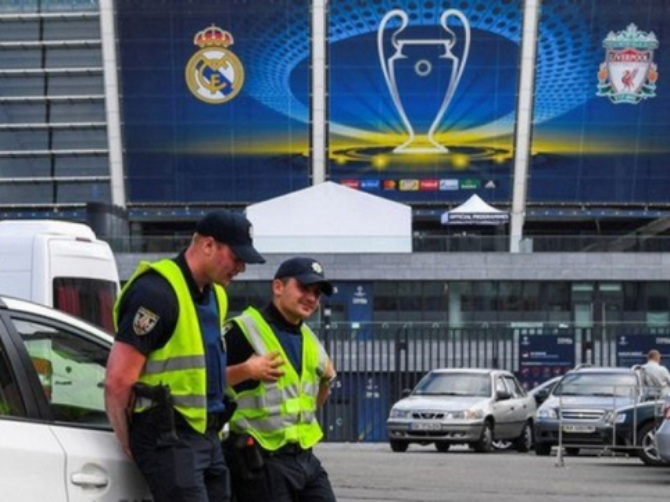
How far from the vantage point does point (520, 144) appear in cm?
7746

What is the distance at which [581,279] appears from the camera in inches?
2564

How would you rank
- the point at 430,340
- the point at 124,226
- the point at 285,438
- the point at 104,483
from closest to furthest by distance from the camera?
the point at 104,483
the point at 285,438
the point at 430,340
the point at 124,226

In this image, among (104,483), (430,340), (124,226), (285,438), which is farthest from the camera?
(124,226)

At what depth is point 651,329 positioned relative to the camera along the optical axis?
35.6 m

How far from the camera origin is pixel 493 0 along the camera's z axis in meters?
76.7

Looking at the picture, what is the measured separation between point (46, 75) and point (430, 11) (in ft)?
57.3

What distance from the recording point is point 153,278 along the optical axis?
6.36 m

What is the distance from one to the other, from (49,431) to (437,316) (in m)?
60.4

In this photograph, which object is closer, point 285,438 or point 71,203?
point 285,438

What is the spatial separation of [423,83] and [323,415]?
45234 mm

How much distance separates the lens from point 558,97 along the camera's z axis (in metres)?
76.9

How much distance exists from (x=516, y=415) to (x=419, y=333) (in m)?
7.36

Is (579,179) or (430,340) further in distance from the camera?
(579,179)

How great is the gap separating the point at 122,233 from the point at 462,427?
165ft

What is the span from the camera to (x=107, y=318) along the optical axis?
1616cm

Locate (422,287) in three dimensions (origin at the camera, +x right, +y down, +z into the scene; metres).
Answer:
(3.25, 1.37, 65.02)

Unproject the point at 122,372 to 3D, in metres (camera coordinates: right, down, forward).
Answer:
(-0.75, 0.43, 6.16)

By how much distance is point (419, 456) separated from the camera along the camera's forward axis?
2441cm

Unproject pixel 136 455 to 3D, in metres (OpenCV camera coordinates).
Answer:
(-0.70, 0.72, 6.19)

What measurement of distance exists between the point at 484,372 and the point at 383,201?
96.4 ft

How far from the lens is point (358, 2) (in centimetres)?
7612
